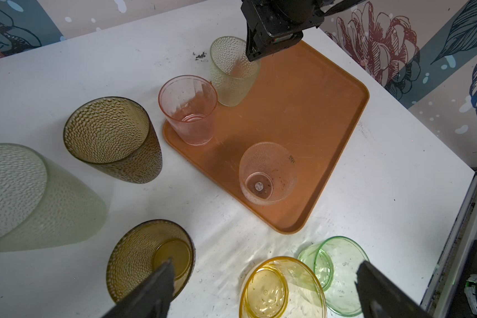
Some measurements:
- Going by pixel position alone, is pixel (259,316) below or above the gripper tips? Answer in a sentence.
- In the camera image, pixel (259,316) is below the gripper tips.
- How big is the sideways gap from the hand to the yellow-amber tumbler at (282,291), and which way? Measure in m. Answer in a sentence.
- With respect to the gripper tips, the lateral displacement of the yellow-amber tumbler at (282,291) is 0.025 m to the right.
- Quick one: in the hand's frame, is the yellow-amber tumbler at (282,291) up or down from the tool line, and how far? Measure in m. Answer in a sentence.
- The gripper's vertical error to the yellow-amber tumbler at (282,291), expressed in its own frame, is 0.173 m down.
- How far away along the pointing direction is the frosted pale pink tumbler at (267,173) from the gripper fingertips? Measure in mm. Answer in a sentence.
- Looking down the gripper's axis, the fingertips are behind the frosted pale pink tumbler at (267,173) by 205 mm.
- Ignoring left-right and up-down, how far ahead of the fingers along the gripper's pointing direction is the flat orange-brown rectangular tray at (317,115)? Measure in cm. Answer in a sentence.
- Along the tool axis, the flat orange-brown rectangular tray at (317,115) sits beyond the tool tip by 32.1 cm.
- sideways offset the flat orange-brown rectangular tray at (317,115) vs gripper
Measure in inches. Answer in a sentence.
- The left-right offset of the flat orange-brown rectangular tray at (317,115) with respect to the end effector is 4.4 in to the right.
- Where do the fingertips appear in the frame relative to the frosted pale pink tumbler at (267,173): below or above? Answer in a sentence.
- The fingertips appear below the frosted pale pink tumbler at (267,173) in the frame.
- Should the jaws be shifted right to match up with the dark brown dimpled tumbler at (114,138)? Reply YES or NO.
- NO
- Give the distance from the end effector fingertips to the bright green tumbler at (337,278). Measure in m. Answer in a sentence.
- Measured at the fingertips, my distance to the bright green tumbler at (337,278) is 0.222 m.
